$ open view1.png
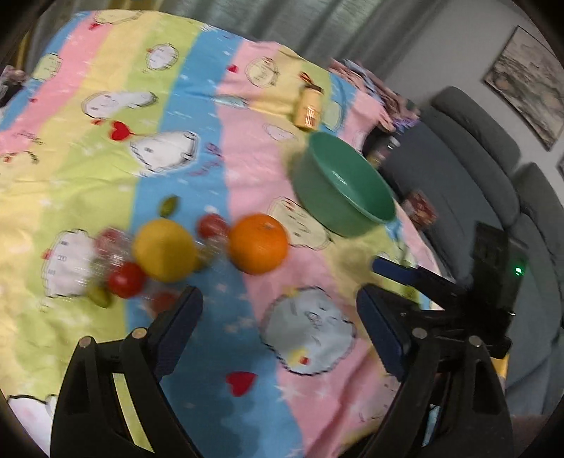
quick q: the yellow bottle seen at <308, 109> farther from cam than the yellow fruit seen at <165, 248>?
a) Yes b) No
a
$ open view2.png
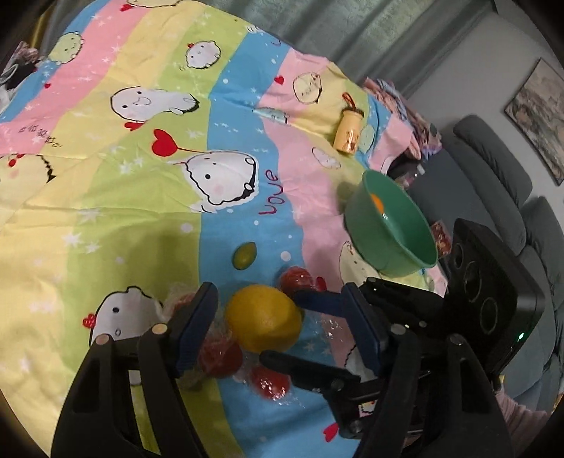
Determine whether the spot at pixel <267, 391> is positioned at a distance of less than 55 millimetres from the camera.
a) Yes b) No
b
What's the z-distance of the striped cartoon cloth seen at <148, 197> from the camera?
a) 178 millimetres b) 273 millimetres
a
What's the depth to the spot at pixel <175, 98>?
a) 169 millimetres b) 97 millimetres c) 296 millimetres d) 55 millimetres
c
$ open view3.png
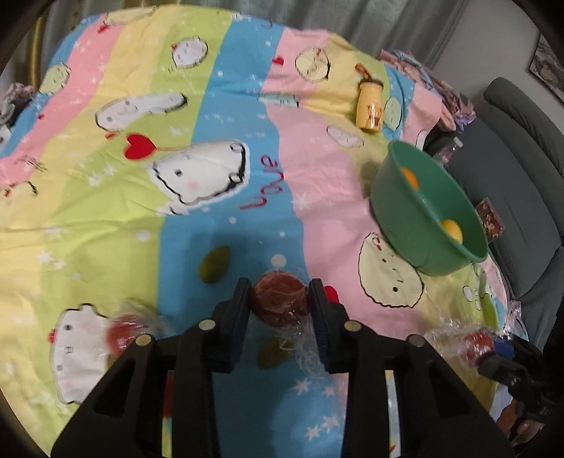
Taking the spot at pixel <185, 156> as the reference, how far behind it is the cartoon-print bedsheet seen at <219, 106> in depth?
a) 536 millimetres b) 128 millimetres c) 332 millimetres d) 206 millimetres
b
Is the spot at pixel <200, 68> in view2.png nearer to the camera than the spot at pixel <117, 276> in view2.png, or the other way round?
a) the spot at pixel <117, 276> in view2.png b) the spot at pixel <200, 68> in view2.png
a
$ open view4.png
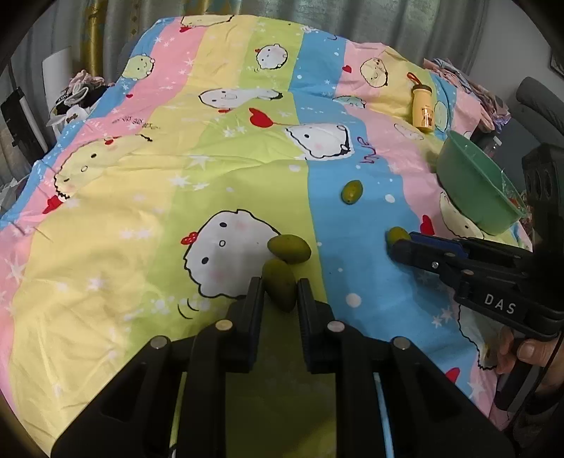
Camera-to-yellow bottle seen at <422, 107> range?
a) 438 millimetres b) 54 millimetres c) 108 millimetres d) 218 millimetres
a
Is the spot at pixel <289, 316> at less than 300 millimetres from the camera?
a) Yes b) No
a
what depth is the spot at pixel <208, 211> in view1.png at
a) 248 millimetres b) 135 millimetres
a
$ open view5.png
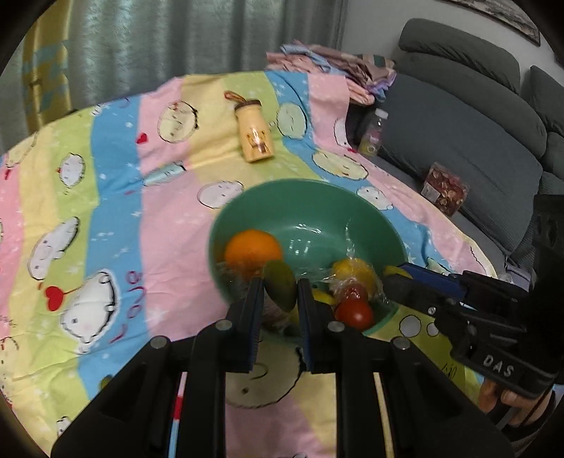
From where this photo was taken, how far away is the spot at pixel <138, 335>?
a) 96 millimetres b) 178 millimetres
b
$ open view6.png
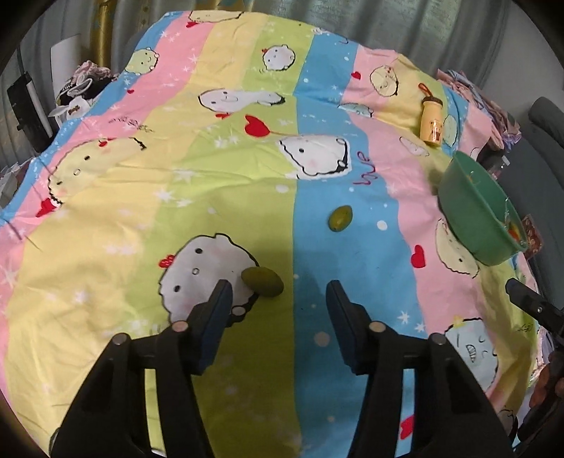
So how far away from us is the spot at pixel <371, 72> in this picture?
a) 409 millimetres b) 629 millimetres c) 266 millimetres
a
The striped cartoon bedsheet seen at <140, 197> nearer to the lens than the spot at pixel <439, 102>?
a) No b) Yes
b
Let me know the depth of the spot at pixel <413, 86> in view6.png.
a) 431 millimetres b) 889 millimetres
a
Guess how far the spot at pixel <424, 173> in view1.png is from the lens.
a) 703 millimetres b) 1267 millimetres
a
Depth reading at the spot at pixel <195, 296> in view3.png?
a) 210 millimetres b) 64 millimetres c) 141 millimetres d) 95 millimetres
c
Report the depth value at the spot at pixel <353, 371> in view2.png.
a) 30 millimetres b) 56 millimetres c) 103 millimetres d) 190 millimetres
d
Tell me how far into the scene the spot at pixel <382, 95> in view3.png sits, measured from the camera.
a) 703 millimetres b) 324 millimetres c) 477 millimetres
c
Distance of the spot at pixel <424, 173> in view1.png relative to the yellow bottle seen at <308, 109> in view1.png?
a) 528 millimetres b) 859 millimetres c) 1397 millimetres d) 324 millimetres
a
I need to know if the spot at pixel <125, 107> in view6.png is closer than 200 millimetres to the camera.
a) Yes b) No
b
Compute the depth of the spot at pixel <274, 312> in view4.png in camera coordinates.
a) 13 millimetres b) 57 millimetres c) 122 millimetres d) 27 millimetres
c
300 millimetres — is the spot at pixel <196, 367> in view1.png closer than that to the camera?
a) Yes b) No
a
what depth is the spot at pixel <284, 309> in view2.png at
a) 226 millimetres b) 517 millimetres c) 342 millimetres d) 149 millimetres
d
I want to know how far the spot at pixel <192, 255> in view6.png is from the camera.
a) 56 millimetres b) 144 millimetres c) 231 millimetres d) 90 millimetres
b
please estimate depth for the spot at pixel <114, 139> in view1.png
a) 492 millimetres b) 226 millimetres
b
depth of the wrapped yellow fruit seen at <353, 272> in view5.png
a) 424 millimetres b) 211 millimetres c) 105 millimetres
b
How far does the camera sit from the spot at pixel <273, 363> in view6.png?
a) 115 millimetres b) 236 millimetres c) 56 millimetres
a
